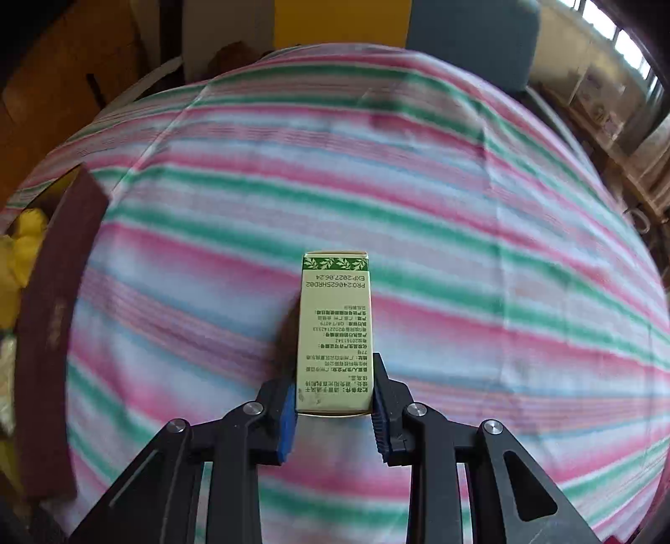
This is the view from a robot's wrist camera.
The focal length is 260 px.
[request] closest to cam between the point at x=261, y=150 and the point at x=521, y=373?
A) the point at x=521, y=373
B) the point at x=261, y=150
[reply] A
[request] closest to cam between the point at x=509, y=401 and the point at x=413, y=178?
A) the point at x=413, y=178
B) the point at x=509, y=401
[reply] B
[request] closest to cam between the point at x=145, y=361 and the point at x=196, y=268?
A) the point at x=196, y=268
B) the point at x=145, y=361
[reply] B
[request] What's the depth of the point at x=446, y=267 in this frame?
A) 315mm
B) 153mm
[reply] B
